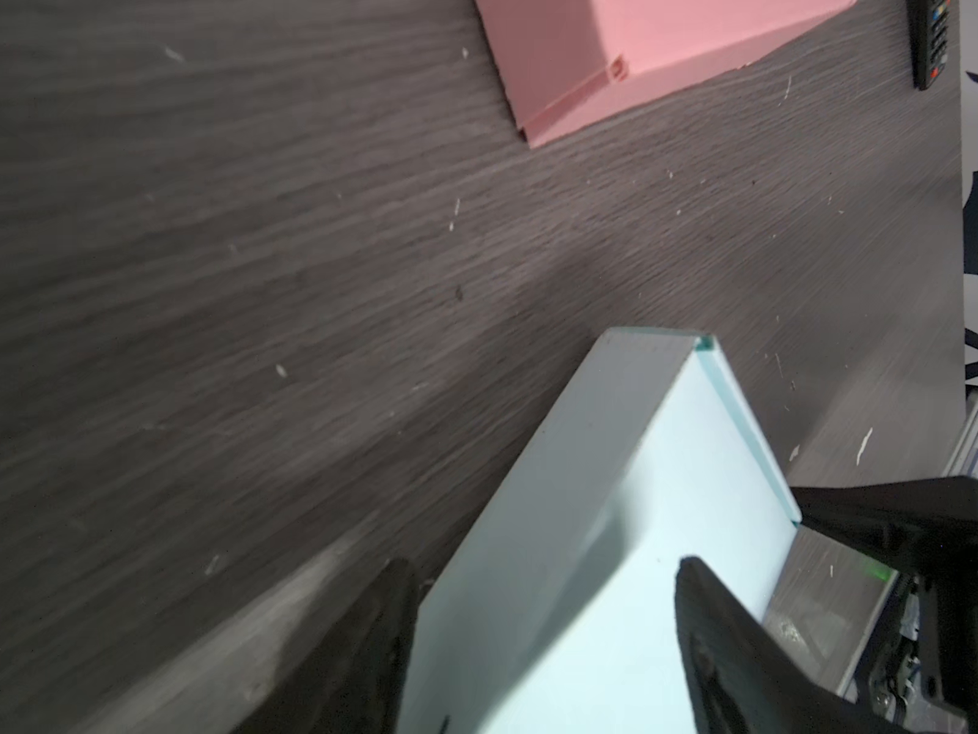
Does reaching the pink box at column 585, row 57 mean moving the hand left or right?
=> right
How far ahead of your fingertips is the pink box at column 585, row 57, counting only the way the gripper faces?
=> ~57mm
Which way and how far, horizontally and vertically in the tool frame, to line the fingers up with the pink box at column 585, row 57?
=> right 12mm; up 103mm
